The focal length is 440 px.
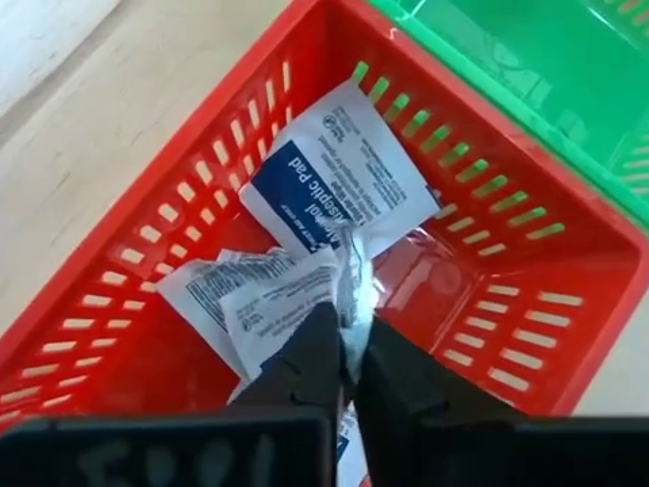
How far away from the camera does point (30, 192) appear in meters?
0.143

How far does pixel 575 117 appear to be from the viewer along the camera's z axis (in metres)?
0.178

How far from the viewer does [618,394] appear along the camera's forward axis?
172 millimetres

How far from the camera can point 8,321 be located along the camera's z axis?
139 mm

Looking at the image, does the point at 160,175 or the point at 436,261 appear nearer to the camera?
the point at 160,175

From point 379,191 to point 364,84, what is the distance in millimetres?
33

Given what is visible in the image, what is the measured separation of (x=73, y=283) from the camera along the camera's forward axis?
0.302 ft

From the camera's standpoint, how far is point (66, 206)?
0.145 m

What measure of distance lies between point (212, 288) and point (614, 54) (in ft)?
0.607

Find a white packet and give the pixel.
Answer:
(348, 276)

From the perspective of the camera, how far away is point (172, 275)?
129 mm

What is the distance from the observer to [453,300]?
162 millimetres

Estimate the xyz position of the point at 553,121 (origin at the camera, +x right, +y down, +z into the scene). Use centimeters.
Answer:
(9.1, -4.9, 17.7)

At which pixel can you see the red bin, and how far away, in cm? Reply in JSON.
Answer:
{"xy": [142, 250], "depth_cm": 11.2}

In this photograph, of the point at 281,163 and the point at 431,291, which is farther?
the point at 431,291

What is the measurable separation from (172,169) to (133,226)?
0.016 m

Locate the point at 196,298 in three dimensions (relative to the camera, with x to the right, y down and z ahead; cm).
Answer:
(-3.7, 1.6, 12.7)

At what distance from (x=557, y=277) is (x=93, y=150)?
0.514ft

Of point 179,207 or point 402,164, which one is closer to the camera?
point 179,207
